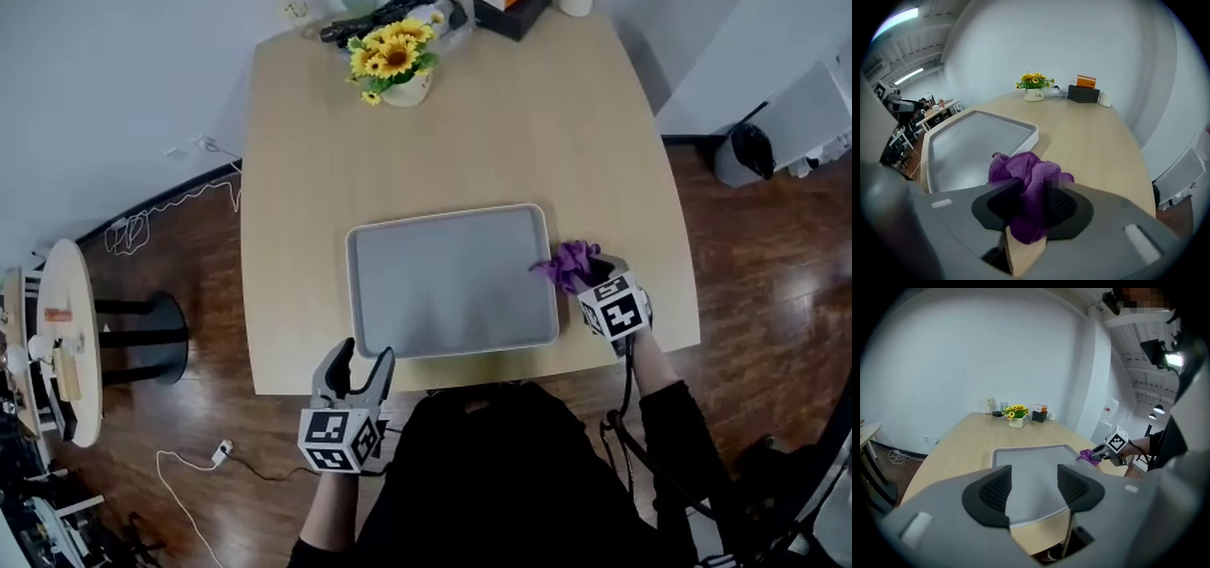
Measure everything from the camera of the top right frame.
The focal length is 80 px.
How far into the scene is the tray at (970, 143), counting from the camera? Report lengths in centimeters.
19.3
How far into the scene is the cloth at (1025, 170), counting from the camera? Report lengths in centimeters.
9.9
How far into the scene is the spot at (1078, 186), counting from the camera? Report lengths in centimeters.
7.2
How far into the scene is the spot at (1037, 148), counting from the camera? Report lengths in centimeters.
18.9
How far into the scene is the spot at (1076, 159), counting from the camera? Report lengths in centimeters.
16.0
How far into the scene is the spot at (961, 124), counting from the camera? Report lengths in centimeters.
27.8
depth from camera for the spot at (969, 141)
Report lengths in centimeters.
19.9
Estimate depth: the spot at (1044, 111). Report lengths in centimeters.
35.4
